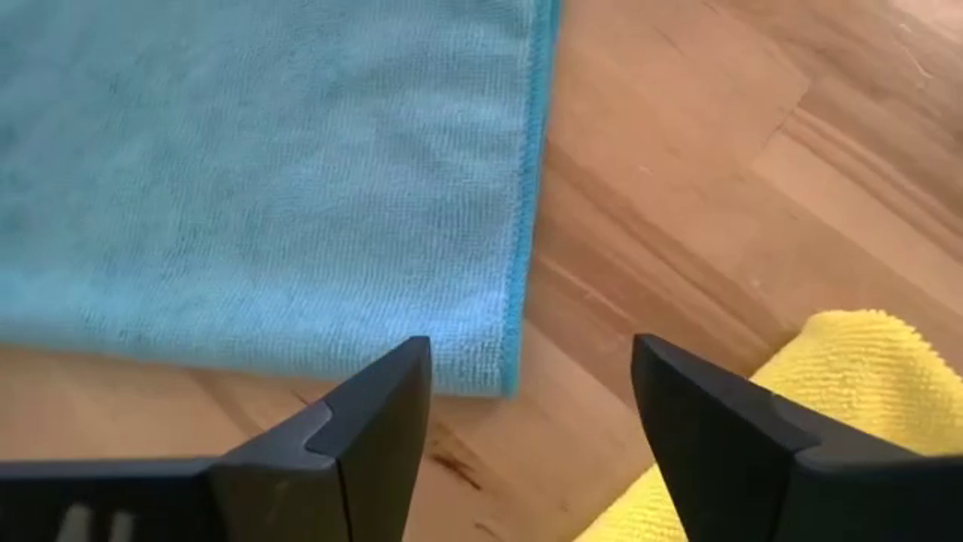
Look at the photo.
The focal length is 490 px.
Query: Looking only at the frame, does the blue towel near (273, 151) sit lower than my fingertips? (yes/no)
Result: no
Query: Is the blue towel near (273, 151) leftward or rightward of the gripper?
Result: left
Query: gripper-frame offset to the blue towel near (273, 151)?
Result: left 3.7 in; up 1.3 in; forward 3.8 in
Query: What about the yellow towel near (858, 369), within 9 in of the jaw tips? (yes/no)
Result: yes
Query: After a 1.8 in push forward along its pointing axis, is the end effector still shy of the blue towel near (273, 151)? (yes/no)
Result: yes
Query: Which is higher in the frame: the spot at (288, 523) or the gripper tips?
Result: the gripper tips
